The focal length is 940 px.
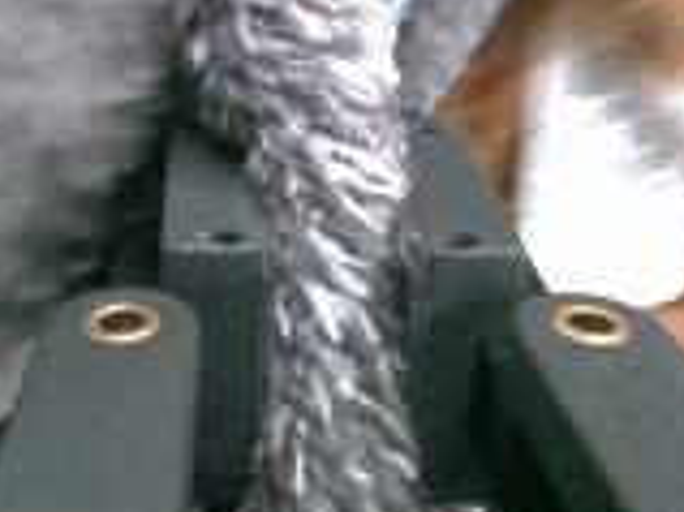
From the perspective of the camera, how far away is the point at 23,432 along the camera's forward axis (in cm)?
6.2

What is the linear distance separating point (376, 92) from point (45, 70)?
36 mm

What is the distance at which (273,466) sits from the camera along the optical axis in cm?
8.4

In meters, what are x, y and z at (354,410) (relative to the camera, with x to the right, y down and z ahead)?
(0.001, 0.014, 0.084)

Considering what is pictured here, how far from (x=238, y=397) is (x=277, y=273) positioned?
0.012 meters

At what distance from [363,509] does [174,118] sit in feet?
0.156

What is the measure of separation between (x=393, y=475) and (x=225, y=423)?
0.61 inches

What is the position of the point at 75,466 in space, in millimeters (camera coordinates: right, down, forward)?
(-17, 14, 60)

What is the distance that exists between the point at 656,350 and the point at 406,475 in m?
0.024

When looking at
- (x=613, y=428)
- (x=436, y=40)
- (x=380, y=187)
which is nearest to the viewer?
(x=613, y=428)

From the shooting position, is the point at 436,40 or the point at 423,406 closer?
the point at 423,406

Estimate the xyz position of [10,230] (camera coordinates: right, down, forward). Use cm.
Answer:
(-3.3, -0.3, 9.0)

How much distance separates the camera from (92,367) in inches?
2.74

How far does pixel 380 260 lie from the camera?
0.089m

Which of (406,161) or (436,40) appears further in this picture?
(436,40)

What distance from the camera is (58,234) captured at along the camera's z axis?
9.5 centimetres

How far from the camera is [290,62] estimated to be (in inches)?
3.64

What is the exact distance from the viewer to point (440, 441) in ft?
0.287

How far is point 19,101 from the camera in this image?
101 millimetres

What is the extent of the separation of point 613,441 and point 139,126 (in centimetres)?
5.9

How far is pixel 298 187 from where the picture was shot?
0.294 ft

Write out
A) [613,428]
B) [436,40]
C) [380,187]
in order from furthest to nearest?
[436,40], [380,187], [613,428]
